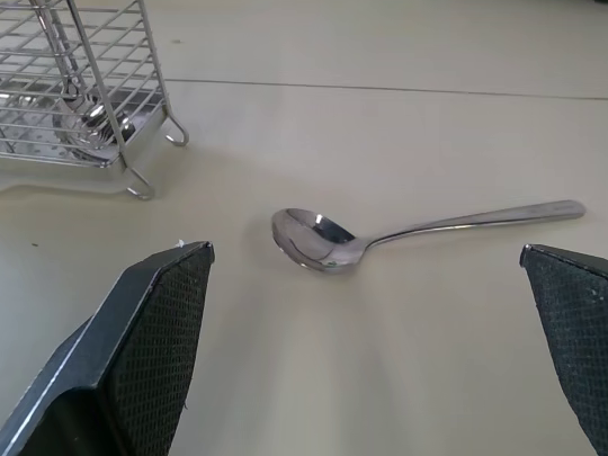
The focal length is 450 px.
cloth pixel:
no cloth in this image
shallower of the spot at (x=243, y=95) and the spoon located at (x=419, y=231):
the spoon located at (x=419, y=231)
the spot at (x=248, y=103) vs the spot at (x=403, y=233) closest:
the spot at (x=403, y=233)
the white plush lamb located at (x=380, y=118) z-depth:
white plush lamb not found
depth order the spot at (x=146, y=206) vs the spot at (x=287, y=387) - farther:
the spot at (x=146, y=206)
